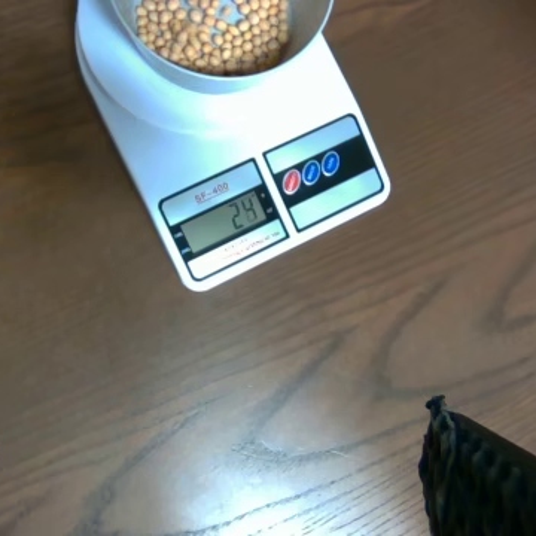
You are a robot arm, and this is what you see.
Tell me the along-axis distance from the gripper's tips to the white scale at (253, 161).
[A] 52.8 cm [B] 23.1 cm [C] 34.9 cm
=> [B]
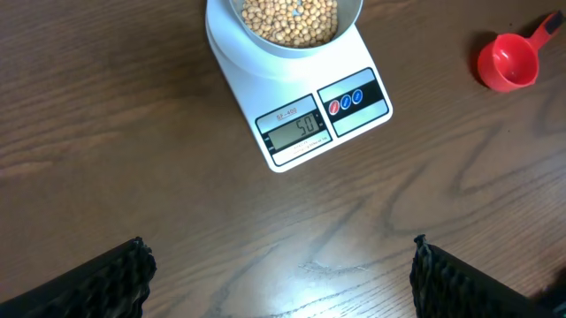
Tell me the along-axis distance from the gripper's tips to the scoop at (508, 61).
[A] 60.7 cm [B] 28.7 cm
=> [B]
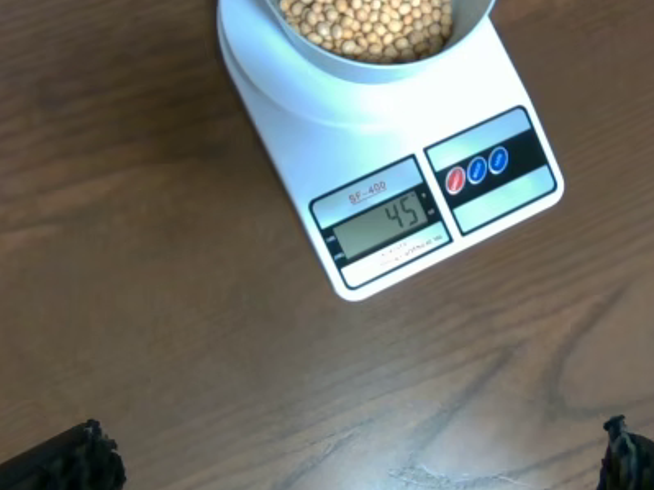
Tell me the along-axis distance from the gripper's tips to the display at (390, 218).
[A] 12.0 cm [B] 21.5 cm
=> [B]
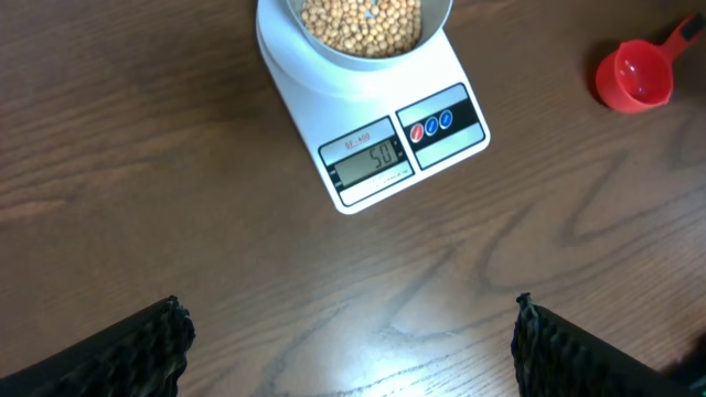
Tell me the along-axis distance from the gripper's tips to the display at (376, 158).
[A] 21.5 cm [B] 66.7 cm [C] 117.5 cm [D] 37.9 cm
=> [A]
